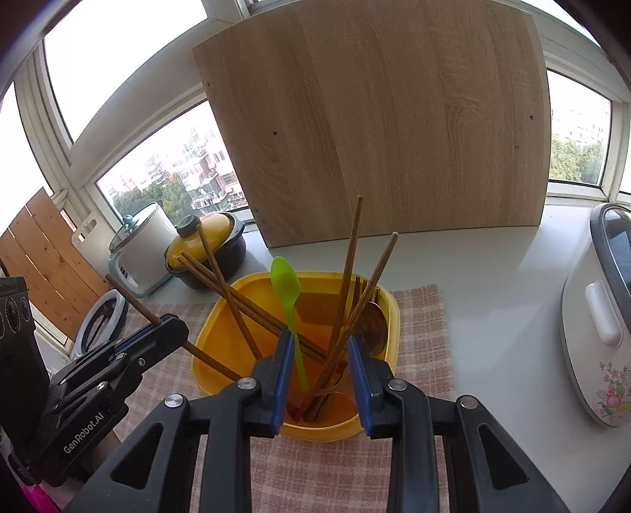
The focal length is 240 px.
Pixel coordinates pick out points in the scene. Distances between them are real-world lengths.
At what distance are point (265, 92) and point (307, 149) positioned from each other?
0.366 ft

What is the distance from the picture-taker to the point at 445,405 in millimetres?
70

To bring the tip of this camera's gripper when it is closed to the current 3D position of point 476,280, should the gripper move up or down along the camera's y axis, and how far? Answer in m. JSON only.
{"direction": "up", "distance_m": 0.027}

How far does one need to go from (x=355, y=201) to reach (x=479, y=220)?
0.735ft

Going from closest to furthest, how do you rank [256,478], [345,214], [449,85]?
1. [256,478]
2. [449,85]
3. [345,214]

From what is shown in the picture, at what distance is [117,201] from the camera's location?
0.574 meters

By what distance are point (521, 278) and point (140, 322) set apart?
72.4 centimetres

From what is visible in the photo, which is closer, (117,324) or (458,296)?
(458,296)

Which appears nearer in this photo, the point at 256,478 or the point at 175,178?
the point at 256,478

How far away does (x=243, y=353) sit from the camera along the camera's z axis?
208mm

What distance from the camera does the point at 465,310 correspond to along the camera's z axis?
270mm

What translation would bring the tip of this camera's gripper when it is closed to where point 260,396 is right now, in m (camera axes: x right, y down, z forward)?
(-0.021, 0.006, -0.054)

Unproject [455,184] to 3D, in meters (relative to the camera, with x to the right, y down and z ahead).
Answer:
(0.216, -0.140, 0.316)

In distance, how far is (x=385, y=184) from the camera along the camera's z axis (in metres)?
0.344

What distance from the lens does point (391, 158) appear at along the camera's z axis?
0.313 m

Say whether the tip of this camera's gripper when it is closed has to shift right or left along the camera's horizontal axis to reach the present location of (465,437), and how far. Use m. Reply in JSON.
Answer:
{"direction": "right", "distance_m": 0.043}

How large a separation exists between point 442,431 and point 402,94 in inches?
13.98

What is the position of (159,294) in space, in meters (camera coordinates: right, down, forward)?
(-0.368, 0.047, 0.475)

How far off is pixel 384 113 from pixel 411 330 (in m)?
0.290

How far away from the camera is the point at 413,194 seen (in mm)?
345

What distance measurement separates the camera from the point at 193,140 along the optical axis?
435 mm

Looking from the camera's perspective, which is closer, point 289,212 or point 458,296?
point 458,296

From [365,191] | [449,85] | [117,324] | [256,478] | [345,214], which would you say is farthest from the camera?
[117,324]

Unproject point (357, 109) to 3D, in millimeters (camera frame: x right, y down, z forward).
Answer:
(55, -226, 273)

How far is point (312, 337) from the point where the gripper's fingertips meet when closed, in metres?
0.128

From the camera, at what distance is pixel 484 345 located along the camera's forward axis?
0.758ft

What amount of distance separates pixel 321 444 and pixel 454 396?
5.95 inches
